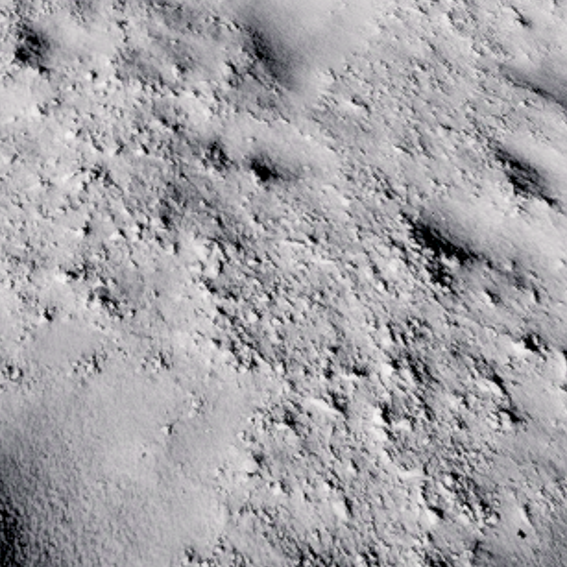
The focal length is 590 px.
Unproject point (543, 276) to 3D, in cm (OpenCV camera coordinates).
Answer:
(179, -6, 399)

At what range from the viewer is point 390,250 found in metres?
4.02

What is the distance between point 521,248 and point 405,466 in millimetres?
1822

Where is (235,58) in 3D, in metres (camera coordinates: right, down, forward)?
(-0.41, -1.97, 4.98)

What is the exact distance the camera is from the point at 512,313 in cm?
382

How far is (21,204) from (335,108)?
2.48m

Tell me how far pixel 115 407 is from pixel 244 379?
71 cm

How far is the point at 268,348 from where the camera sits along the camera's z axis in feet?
11.7

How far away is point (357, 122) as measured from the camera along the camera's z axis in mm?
4680

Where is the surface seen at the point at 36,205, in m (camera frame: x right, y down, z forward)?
(-1.65, -0.54, 4.02)

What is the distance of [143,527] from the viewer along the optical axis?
3003 mm

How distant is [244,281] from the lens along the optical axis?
380cm

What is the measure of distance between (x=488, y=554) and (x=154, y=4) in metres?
5.03

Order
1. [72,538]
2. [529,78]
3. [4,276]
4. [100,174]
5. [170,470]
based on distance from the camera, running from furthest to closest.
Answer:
[529,78] > [100,174] > [4,276] > [170,470] > [72,538]

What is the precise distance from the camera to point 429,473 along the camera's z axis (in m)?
3.24

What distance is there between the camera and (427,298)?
151 inches

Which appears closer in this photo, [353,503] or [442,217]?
[353,503]

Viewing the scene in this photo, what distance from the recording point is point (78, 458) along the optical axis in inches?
124

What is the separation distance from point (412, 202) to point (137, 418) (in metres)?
2.39

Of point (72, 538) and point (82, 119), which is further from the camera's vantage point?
point (82, 119)

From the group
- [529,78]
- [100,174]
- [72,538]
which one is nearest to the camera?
[72,538]

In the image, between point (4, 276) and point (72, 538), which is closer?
point (72, 538)

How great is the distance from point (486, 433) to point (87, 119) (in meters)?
3.54
